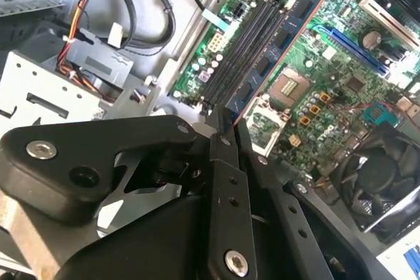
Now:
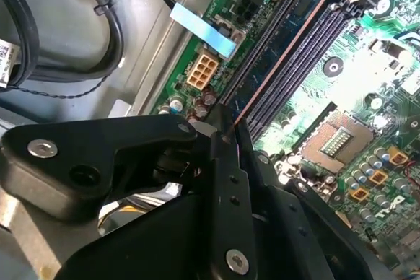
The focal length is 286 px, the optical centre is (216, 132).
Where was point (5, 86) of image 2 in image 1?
[119, 47]
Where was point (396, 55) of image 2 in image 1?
[316, 37]
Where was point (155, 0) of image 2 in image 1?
[193, 6]
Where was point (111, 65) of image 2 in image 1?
[167, 40]
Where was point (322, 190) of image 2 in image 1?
[282, 117]
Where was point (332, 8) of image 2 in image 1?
[280, 12]
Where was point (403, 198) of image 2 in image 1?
[333, 127]
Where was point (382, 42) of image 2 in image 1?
[308, 30]
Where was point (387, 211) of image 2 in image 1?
[325, 135]
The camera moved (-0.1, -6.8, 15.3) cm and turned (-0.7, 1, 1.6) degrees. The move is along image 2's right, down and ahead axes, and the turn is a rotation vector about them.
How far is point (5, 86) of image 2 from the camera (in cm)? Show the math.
In image 1: (119, 47)
Lens distortion: small
With the camera's turn undone = (119, 47) rotated by (0.7, -1, -1.6) degrees = (111, 45)
Parallax in x = 111 - 5 = 106 px
Pixels from centre = 111 - 216 = -105 px
Depth = (focal length × move right - pixels from centre × move ahead) / parallax = (286 × (-0.1) - (-105) × 15.3) / 106 = (-28.6 - (-1606.5)) / 106 = 1577.9 / 106 = 14.9 cm
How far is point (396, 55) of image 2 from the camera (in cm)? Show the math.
In image 1: (316, 37)
Lens distortion: small
With the camera's turn undone = (316, 37) rotated by (0.7, -1, -1.6) degrees = (308, 31)
Parallax in x = 308 - 396 = -88 px
Pixels from centre = 308 - 216 = 92 px
Depth = (focal length × move right - pixels from centre × move ahead) / parallax = (286 × (-0.1) - 92 × 15.3) / (-88) = (-28.6 - 1407.6) / (-88) = -1436.2 / (-88) = 16.3 cm
